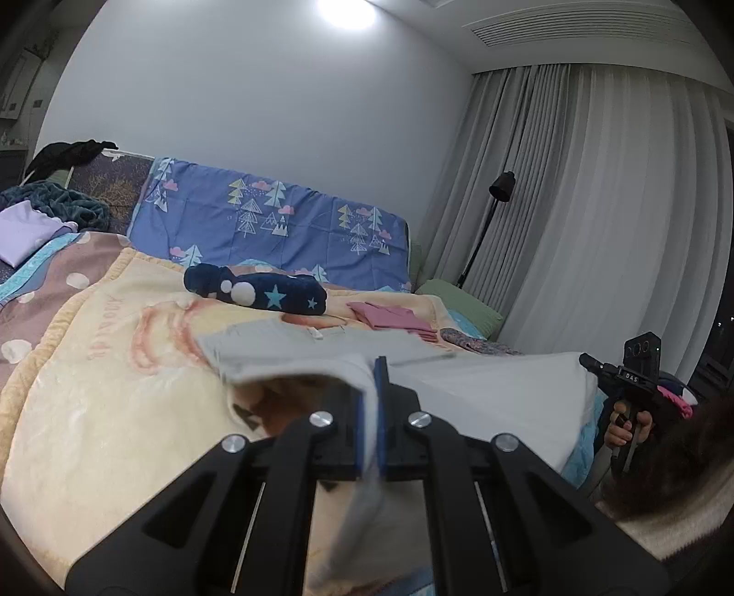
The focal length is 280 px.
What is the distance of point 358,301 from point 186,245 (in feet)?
2.563

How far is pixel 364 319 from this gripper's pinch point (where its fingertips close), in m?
0.682

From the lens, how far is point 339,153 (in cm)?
151.0

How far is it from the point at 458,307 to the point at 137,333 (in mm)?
1362

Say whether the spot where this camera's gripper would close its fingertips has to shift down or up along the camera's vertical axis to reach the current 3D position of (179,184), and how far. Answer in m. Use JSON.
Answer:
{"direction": "up", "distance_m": 0.519}

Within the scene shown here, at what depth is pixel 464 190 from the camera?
1.757 metres

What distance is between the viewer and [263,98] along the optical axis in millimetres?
1164

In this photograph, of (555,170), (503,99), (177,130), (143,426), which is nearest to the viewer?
(143,426)

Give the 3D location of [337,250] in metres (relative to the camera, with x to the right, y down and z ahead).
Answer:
(-0.156, -0.211, 1.456)

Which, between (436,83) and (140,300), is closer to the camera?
(140,300)

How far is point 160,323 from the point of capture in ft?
1.296

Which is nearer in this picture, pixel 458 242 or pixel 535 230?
pixel 535 230

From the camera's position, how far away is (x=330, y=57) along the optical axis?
1.243 meters

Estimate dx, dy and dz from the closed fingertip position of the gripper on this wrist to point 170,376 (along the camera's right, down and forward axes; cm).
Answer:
(-26.7, 8.2, 16.8)

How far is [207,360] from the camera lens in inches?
14.40

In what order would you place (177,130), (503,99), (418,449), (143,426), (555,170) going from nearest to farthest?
(418,449) → (143,426) → (177,130) → (555,170) → (503,99)

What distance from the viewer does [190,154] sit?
1.076 m

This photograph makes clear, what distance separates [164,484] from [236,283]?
516mm

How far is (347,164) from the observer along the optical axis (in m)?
1.566

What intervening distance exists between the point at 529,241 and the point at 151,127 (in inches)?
82.56

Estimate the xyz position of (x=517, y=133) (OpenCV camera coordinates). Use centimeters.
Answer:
(96.3, -101.0, 141.8)

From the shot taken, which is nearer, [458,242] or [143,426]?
[143,426]

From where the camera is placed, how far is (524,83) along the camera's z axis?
1.340 m

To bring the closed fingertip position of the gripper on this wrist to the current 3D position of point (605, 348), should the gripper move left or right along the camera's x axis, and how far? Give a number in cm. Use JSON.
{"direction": "right", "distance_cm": 107.9}

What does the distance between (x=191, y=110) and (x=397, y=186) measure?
137.1 cm

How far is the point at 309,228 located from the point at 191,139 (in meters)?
0.803

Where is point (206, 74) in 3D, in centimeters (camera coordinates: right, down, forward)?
(-84.1, -112.4, 95.0)
